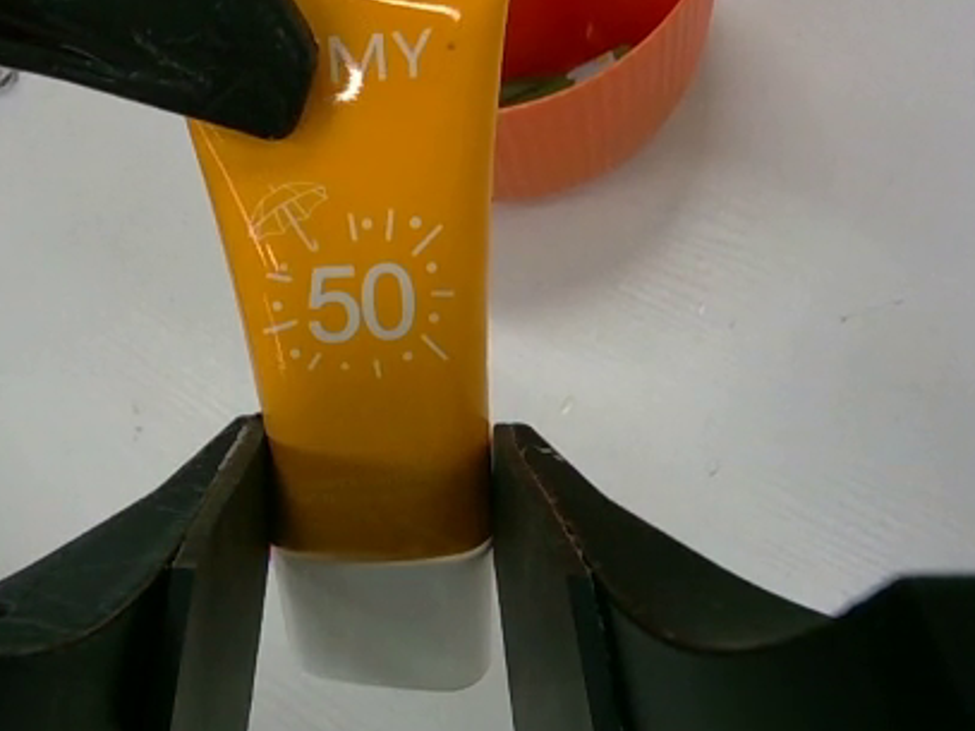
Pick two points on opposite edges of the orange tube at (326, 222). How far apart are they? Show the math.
Real size ≈ 3.7 cm
Opposite edges: (215, 216), (490, 233)
Apparent size = √((490 − 215)² + (233 − 216)²) = 276 px
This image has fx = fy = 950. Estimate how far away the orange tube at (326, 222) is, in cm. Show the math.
Distance from the camera = focal length × real size / apparent size = 950 × 3.7 / 276 = 12.7 cm
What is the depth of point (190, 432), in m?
0.37
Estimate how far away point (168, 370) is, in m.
0.38
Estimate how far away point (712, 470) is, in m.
0.32
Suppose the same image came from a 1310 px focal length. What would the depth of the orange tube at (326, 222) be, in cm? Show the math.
Distance from the camera = focal length × real size / apparent size = 1310 × 3.7 / 276 = 17.6 cm
